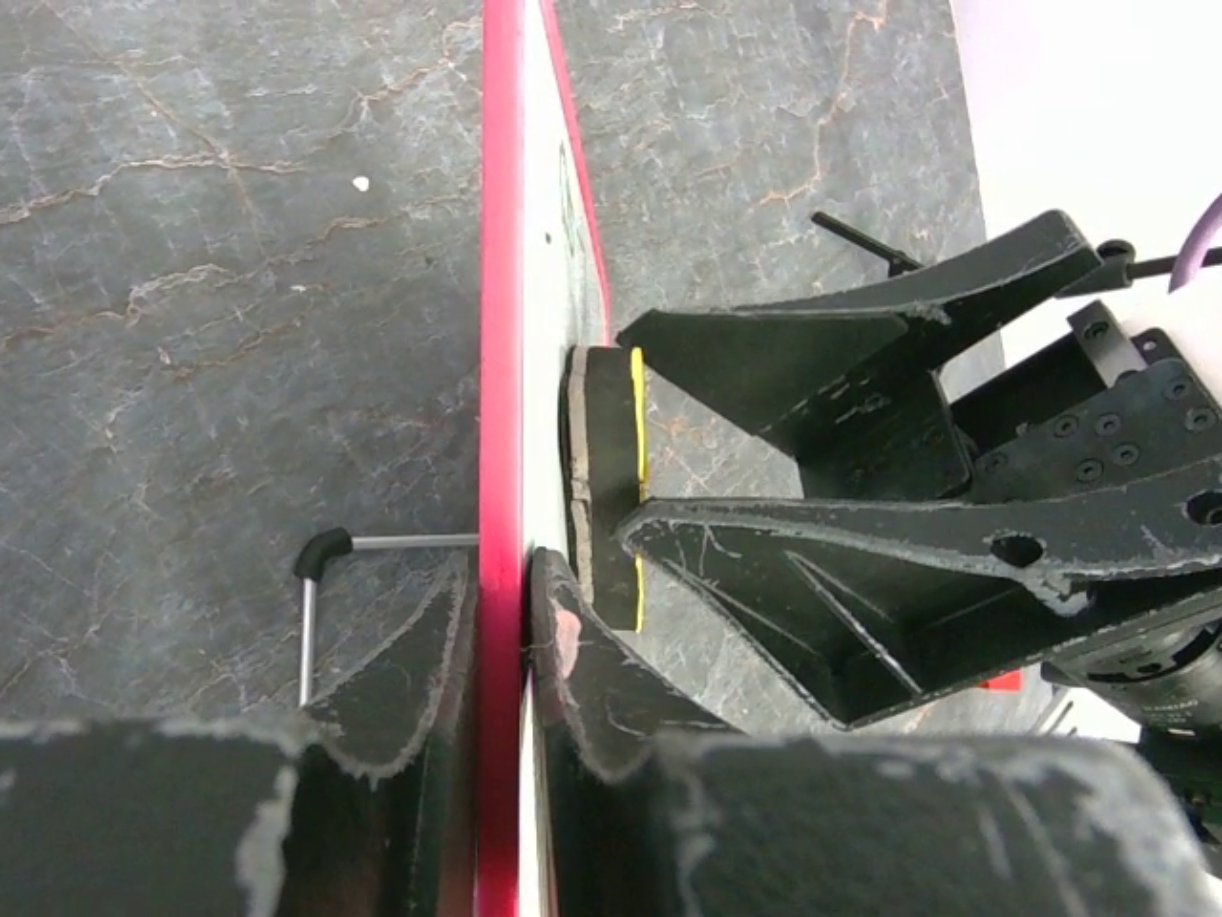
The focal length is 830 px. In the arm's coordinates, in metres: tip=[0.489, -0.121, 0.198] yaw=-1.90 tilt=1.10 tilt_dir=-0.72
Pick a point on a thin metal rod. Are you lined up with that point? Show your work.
Thin metal rod: at (308, 583)
Where the gripper would land if lowered straight down: (199, 551)
Gap right in the image ≈ 0.040 m
Gap up in the image ≈ -0.013 m
Image right, in the arm's axes = (cos(yaw), sin(yaw)) = (cos(-1.90), sin(-1.90)) = (-0.323, -0.946)
Image up, in the arm's axes = (-sin(yaw), cos(yaw)) = (0.946, -0.323)
Move = gap right × image right + gap up × image up = 0.040 × (-0.323, -0.946) + (-0.013) × (0.946, -0.323) = (-0.025, -0.034) m
Target = tip + move = (0.489, -0.121) + (-0.025, -0.034) = (0.464, -0.155) m
Distance to move = √((-0.025)² + (-0.034)²) = 0.042 m
Lined up (within 0.02 m)? 0.042 ≥ 0.02, so no
